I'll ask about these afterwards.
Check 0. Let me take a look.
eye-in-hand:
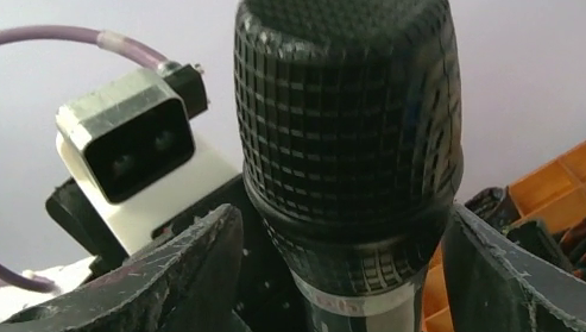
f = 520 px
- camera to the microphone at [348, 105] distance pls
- 7.9 centimetres
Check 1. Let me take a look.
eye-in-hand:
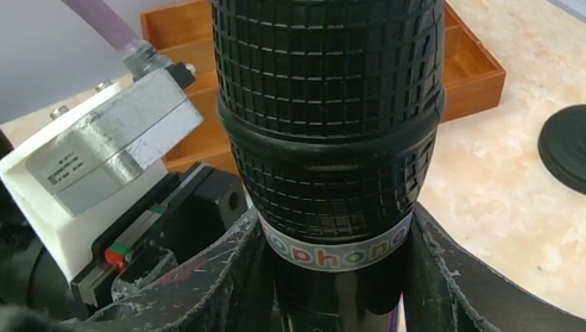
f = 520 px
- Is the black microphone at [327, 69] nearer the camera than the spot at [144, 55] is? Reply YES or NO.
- YES
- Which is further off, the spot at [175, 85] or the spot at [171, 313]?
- the spot at [175, 85]
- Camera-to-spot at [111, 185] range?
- 16.0 centimetres
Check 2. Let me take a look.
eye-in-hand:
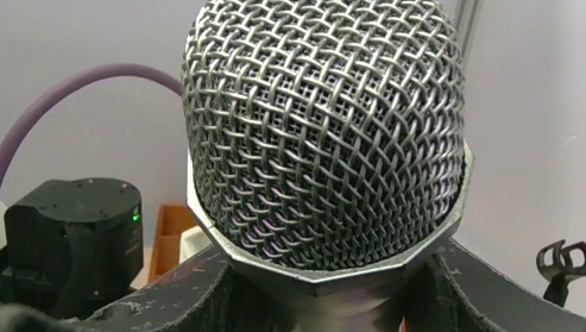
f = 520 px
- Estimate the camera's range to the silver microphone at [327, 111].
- 7.5 centimetres
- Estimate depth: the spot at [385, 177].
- 8.1 centimetres
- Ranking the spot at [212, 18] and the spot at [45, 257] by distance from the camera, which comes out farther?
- the spot at [45, 257]
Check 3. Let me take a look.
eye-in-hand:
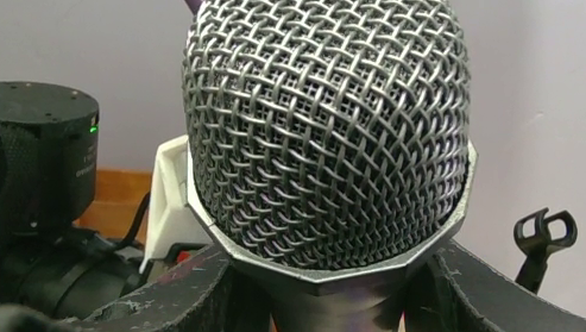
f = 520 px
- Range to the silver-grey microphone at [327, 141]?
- 7.2 centimetres
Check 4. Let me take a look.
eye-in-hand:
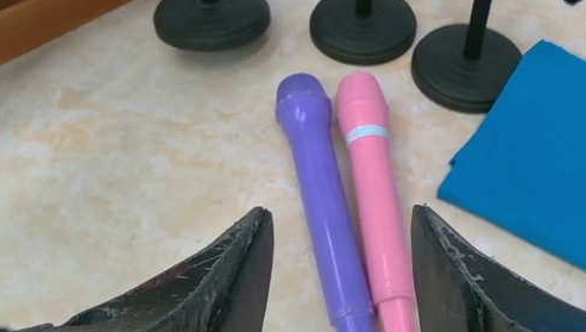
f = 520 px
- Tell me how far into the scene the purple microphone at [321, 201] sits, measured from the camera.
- 38.8 centimetres
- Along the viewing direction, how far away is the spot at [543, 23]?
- 52.5 centimetres
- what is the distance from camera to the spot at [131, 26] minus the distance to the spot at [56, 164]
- 9.8 centimetres
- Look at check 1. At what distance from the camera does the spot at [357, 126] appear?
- 8.3 centimetres
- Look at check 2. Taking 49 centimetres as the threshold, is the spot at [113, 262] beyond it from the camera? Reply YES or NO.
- NO
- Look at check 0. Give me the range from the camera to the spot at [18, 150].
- 70.3 centimetres
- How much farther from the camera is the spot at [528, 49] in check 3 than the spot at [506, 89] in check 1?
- 16.4 centimetres
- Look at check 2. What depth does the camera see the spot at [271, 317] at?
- 11.3 centimetres
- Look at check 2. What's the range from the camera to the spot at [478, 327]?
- 6.7 centimetres
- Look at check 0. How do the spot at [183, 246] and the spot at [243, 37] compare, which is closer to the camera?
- the spot at [243, 37]
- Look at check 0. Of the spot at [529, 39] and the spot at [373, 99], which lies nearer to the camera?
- the spot at [373, 99]
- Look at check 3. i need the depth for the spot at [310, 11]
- 7.7 centimetres
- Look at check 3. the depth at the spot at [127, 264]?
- 23.9 centimetres
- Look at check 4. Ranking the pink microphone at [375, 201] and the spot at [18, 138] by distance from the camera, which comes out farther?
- the spot at [18, 138]
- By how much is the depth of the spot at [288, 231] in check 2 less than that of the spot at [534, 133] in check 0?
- 68.8 centimetres
